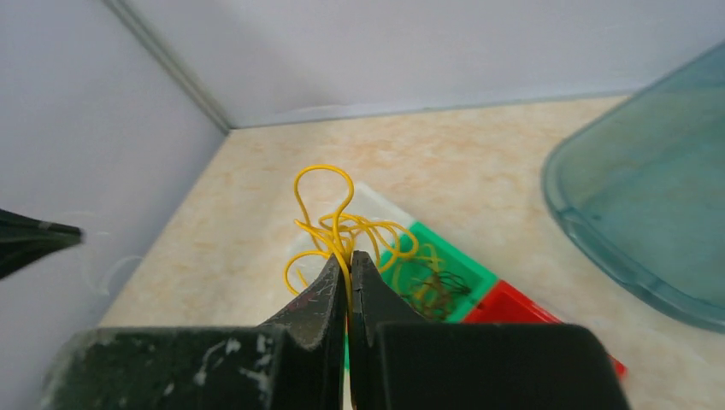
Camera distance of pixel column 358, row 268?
Close to 118 mm.
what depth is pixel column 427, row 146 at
Roughly 624 mm from the viewpoint.
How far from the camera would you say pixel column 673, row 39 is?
I'd say 479 mm.
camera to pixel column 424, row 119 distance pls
Maybe 669 mm.
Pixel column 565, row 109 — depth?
Somewhere near 555 mm.
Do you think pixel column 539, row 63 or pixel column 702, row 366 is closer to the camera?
Pixel column 702, row 366, it seems.
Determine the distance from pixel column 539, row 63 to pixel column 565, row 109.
Close to 83 mm.
